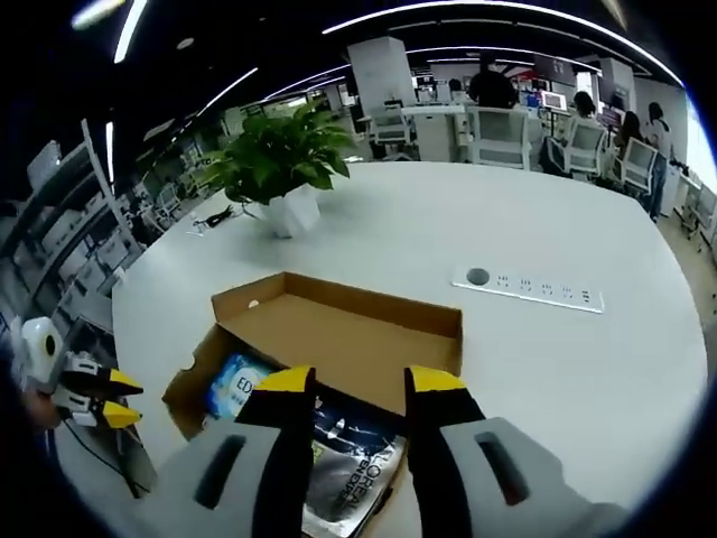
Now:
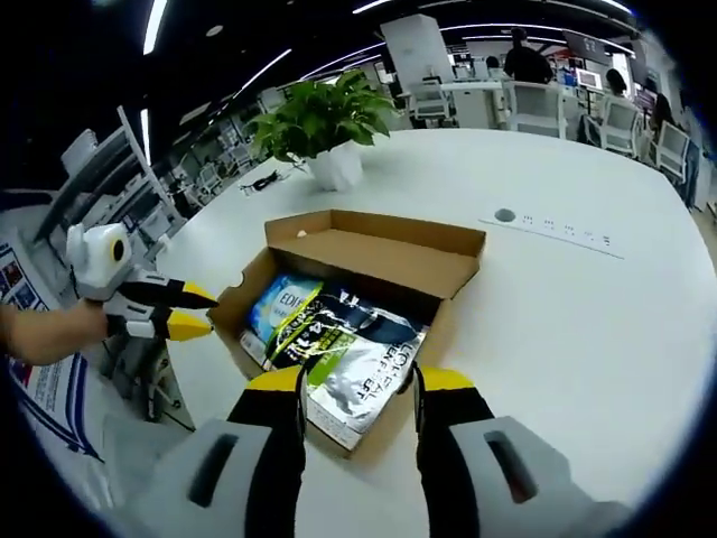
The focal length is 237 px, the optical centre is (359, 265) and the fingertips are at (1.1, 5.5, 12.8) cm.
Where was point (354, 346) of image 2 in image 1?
[323, 458]
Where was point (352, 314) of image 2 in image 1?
[317, 419]
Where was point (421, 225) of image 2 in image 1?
[387, 300]
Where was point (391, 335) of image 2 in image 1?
[361, 446]
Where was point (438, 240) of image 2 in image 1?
[408, 318]
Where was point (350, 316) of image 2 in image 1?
[314, 423]
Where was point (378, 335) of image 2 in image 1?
[347, 446]
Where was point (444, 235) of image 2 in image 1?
[414, 314]
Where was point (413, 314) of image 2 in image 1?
[381, 422]
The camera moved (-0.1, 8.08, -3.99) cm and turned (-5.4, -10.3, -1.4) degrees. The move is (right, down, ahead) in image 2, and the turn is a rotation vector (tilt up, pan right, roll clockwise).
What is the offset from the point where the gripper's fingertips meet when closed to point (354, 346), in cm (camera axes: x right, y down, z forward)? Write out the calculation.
Match in image 1: (323, 458)
Lens distortion: too large to triangulate
Estimated depth ≈ 21.9 cm
Right of the camera ≈ -0.6 cm
Down from the camera ≈ 7.9 cm
Offset = (right, down, depth) - fingertips = (-0.6, 7.9, 21.9) - (1.1, 5.5, 12.8) = (-1.7, 2.4, 9.1) cm
Is that point where the fingertips would close? no
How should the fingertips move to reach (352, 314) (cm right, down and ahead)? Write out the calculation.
Match in image 1: (317, 419)
Lens distortion: too large to triangulate
Estimated depth ≈ 25.1 cm
Right of the camera = (x - centre x) × depth / focal length = (352 - 359) × 25.1 / 237 = -0.7 cm
Down from the camera = (y - centre y) × depth / focal length = (314 - 265) × 25.1 / 237 = 5.2 cm
Offset = (right, down, depth) - fingertips = (-0.7, 5.2, 25.1) - (1.1, 5.5, 12.8) = (-1.8, -0.3, 12.3) cm
Is that point where the fingertips would close? no
